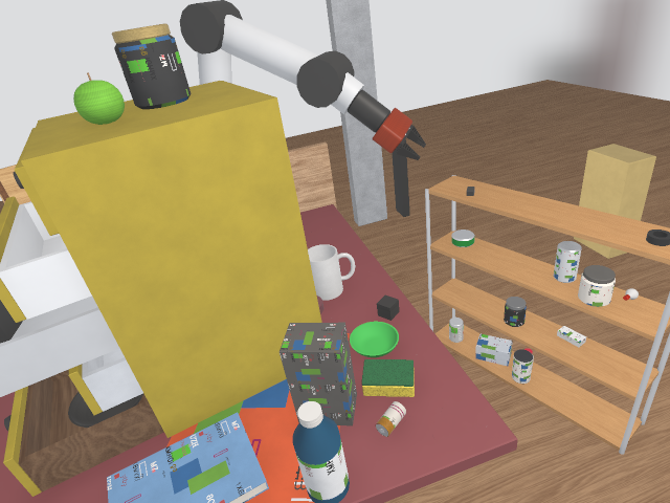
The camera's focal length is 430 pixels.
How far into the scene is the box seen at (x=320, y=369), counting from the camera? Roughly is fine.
64 cm
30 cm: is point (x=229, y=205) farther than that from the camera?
yes
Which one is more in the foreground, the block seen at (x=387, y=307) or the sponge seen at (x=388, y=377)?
the sponge
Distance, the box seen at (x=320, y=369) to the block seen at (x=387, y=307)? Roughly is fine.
29 cm
